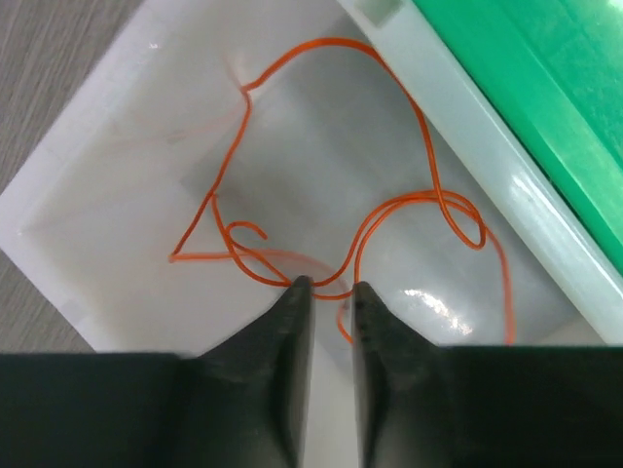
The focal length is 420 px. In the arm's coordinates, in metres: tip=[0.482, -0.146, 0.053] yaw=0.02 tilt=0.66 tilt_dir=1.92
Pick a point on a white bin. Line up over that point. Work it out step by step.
White bin: at (92, 212)
Where the gripper would land: (348, 263)
Offset right in the picture ≈ -0.064 m
Offset up in the picture ≈ 0.030 m
Picture right, in the arm's axes = (cos(yaw), sin(yaw)) = (cos(0.02), sin(0.02)) = (1.000, 0.020)
Picture up, in the arm's axes = (-sin(yaw), cos(yaw)) = (-0.020, 1.000)
Move = offset right × picture right + offset up × picture up = -0.064 × (1.000, 0.020) + 0.030 × (-0.020, 1.000) = (-0.065, 0.029) m
New position = tip + move = (0.482, -0.146) + (-0.065, 0.029) = (0.417, -0.117) m
Length of the move = √((-0.065)² + 0.029²) = 0.071 m
Lined up before moving (within 0.02 m)? 0.071 ≥ 0.02, so no
